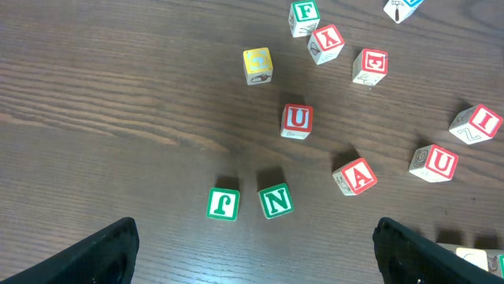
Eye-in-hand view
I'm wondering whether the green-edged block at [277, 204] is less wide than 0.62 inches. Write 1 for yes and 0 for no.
0
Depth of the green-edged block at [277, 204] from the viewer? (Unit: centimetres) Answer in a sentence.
In this image, the depth of the green-edged block at [277, 204] is roughly 25.6 centimetres.
